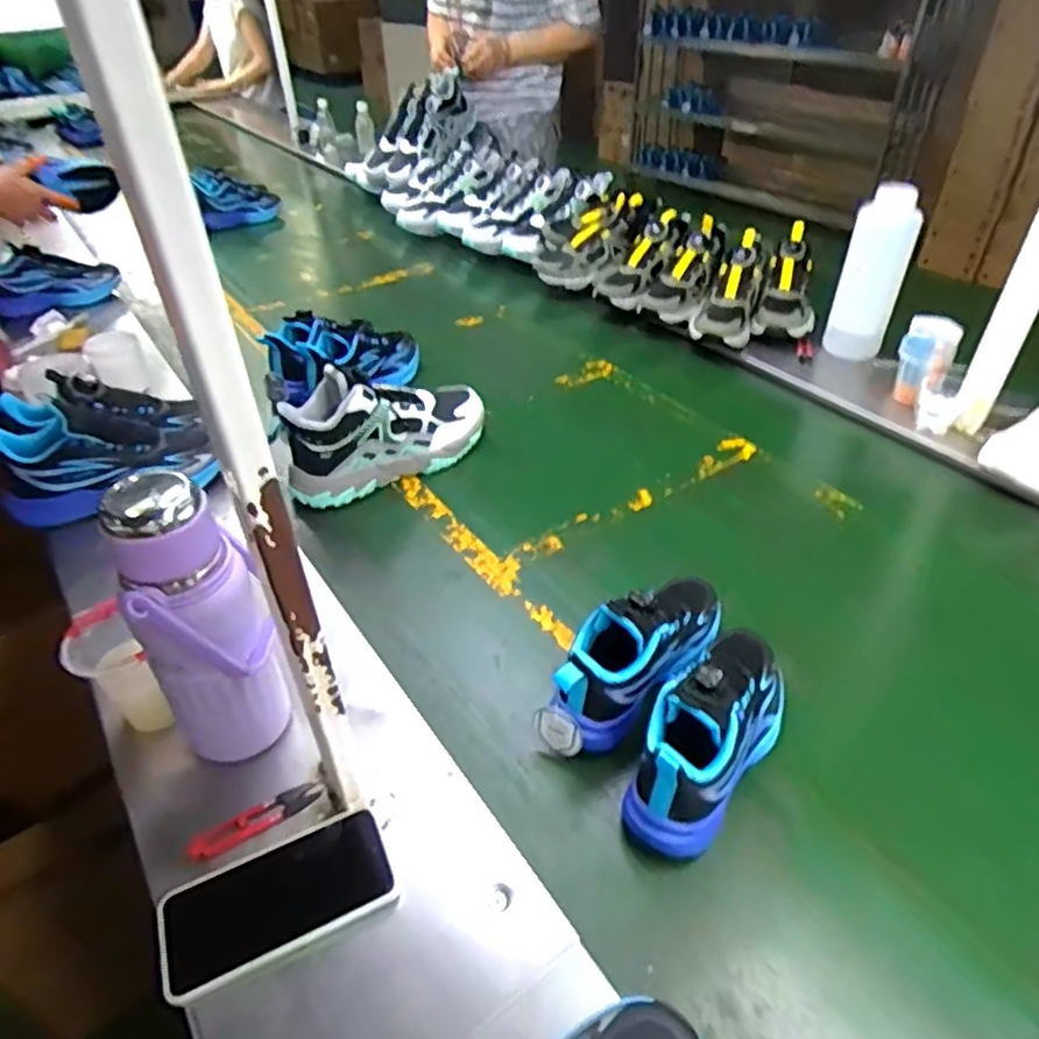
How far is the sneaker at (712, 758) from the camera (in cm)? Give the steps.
Edges: (765, 642), (635, 845)
Actual size across the view ≈ 20.3 cm
Size in pixels = √((765 - 635)² + (845 - 642)²) = 241 px
Focal length ≈ 700 px
Depth = focal length × actual size / size in pixels = 700 × 20.3 / 241 = 59.0 cm
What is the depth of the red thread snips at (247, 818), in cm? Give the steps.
Edges: (188, 857), (323, 784)
Actual size across the view ≈ 12.3 cm
Size in pixels = √((323 - 188)² + (857 - 784)²) = 153 px
Depth = focal length × actual size / size in pixels = 700 × 12.3 / 153 = 56.3 cm
